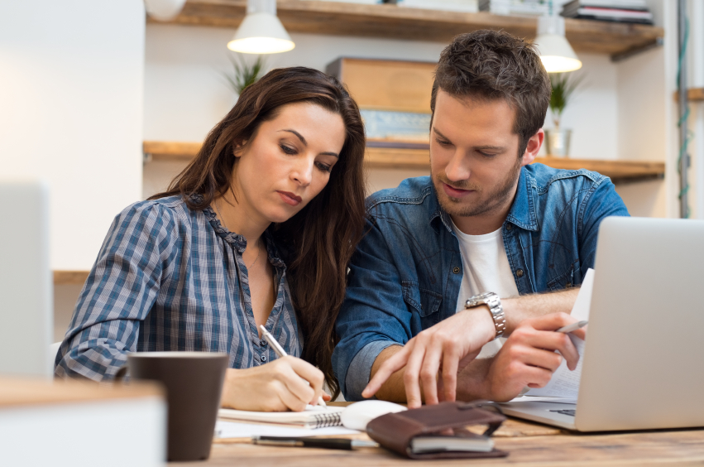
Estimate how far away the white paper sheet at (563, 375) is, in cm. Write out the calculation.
Endpoints: (593, 268), (528, 396)
Actual size ≈ 22.6 cm
Apparent size = sqrt((593 - 528)^2 + (396 - 268)^2) = 144 px
Focal length ≈ 680 px
Depth = focal length * actual size / apparent size = 680 * 22.6 / 144 = 106.7 cm
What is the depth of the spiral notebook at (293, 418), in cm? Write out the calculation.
Endpoints: (218, 417), (340, 417)
Actual size ≈ 16.0 cm
Apparent size = 340 - 218 = 122 px
Depth = focal length * actual size / apparent size = 680 * 16.0 / 122 = 89.2 cm
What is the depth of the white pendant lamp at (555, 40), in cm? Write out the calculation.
Endpoints: (542, 15), (565, 72)
Actual size ≈ 22.7 cm
Apparent size = sqrt((565 - 542)^2 + (72 - 15)^2) = 61 px
Depth = focal length * actual size / apparent size = 680 * 22.7 / 61 = 253.0 cm
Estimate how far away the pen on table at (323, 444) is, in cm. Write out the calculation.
Endpoints: (252, 439), (378, 446)
Actual size ≈ 13.7 cm
Apparent size = sqrt((378 - 252)^2 + (446 - 439)^2) = 126 px
Depth = focal length * actual size / apparent size = 680 * 13.7 / 126 = 73.9 cm
